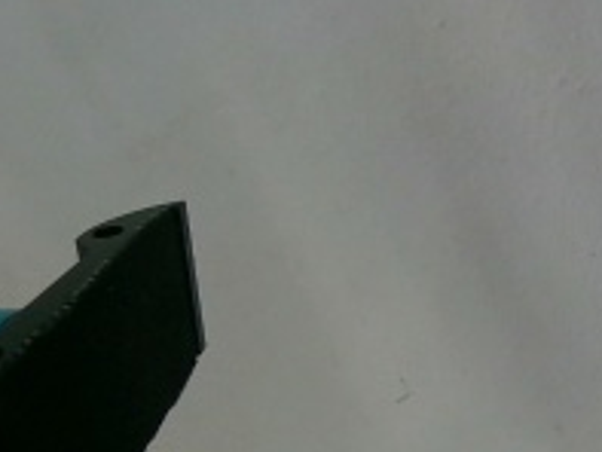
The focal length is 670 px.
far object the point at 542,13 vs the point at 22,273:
point at 22,273
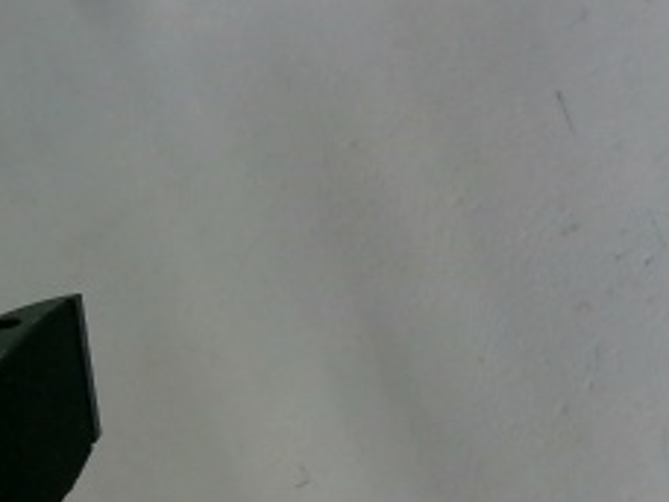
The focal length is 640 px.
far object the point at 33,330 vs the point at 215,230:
point at 215,230
